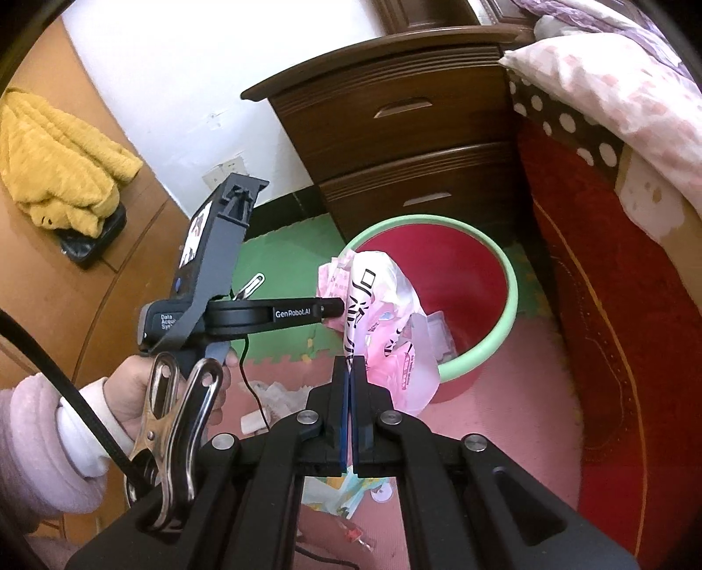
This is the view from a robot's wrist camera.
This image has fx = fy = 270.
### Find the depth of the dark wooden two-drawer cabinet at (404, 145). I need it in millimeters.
411

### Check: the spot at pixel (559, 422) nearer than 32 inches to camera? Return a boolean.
True

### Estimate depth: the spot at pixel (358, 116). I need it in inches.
14.6

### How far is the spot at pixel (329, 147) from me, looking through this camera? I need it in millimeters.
420

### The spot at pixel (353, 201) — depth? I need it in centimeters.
51.0

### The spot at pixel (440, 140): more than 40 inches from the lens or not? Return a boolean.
False

